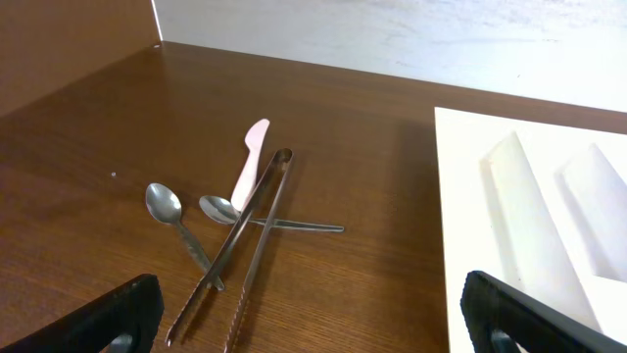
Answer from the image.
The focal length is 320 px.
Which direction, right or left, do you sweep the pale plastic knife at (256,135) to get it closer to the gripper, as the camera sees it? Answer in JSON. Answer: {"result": "right"}
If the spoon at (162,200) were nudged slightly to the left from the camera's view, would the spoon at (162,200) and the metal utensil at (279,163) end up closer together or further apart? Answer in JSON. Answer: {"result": "further apart"}
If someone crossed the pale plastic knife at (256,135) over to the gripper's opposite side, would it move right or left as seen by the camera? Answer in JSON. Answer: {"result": "right"}
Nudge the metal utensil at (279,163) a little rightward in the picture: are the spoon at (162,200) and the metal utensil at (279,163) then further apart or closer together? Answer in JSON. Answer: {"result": "further apart"}
